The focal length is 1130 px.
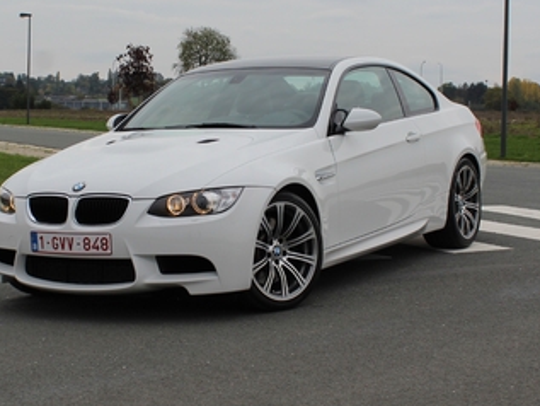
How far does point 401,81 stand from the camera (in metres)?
9.17

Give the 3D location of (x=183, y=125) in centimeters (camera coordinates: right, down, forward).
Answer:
(-61, -54, 788)

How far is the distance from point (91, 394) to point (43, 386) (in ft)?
0.94

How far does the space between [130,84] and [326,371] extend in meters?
71.5

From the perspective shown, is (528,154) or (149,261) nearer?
(149,261)

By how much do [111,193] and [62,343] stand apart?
94 centimetres

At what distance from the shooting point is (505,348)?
6.03m

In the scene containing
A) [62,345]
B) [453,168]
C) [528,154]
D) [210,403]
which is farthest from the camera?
[528,154]

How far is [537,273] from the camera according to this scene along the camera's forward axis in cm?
843

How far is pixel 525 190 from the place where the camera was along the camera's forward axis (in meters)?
15.7

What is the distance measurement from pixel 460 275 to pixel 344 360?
2830 millimetres

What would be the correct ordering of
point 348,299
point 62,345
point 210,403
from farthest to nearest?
point 348,299, point 62,345, point 210,403

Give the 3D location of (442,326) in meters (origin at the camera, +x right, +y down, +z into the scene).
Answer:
(0.98, 0.70, 6.57)

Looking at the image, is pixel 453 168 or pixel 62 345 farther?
pixel 453 168

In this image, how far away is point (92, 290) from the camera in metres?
6.57

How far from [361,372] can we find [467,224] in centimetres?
445

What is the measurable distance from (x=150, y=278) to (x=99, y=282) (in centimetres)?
34

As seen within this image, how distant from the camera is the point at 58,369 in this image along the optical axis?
553 cm

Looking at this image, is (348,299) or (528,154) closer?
(348,299)

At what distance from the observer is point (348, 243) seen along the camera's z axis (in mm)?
7726

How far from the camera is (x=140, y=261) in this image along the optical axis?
6.45 meters

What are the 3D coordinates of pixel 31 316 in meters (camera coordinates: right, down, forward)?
(-1.45, 0.69, 6.85)

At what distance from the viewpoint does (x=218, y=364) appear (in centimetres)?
564
